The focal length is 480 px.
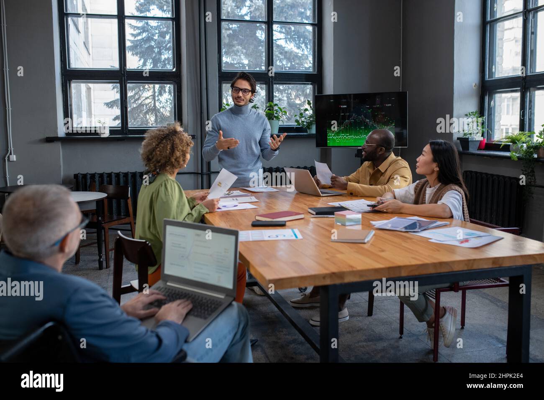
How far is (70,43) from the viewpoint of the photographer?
18.8ft

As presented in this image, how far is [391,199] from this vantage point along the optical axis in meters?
2.83

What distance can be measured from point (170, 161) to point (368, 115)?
11.4 ft

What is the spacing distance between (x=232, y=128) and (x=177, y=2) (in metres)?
2.92

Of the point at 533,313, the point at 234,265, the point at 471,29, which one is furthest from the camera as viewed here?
the point at 471,29

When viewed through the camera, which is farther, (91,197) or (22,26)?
(22,26)

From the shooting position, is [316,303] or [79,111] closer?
[316,303]

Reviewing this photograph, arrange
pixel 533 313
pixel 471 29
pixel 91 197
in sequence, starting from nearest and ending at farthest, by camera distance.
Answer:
pixel 533 313 → pixel 91 197 → pixel 471 29

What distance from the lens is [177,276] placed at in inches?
74.1

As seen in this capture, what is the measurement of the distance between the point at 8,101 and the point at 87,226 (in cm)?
180

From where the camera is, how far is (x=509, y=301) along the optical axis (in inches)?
79.4

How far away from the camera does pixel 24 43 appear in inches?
211

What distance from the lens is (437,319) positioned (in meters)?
2.52

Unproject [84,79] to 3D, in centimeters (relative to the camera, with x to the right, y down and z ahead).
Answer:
(-225, -144, 581)

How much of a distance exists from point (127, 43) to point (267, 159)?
2999mm

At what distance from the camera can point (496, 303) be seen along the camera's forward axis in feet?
11.3

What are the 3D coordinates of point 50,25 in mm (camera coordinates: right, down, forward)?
(-2476, -1949, 5406)

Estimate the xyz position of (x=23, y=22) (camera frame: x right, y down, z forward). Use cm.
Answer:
(-274, -196, 534)

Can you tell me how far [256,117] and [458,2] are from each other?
285cm

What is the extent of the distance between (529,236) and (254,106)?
335cm

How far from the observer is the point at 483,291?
3.75 meters

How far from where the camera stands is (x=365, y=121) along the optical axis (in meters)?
5.52

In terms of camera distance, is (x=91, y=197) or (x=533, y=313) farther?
(x=91, y=197)
